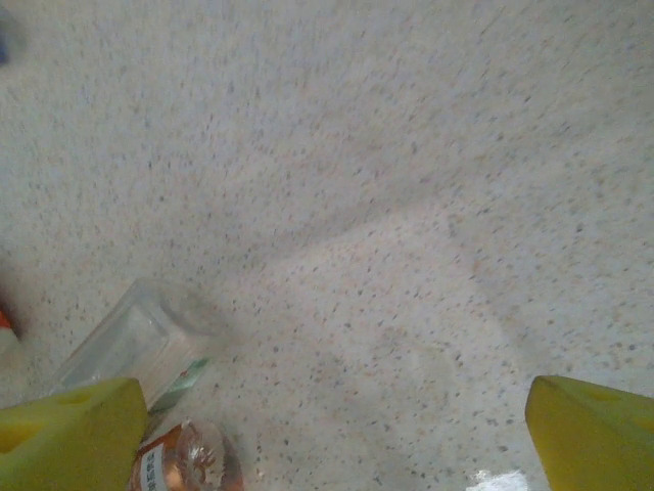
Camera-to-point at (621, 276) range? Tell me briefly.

The point at (621, 276) sits about 9.6 inches away.

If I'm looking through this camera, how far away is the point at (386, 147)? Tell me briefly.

Its depth is about 11.3 inches.

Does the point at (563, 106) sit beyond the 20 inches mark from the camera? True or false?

false

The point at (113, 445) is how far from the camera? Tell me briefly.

Roughly 3.2 inches from the viewpoint.

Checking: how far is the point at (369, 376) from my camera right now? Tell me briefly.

Roughly 10.0 inches.

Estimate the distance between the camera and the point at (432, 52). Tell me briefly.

11.8 inches from the camera.

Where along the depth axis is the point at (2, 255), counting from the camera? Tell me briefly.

I'd estimate 12.3 inches.

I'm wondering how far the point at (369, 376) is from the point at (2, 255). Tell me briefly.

Close to 11.8 inches.

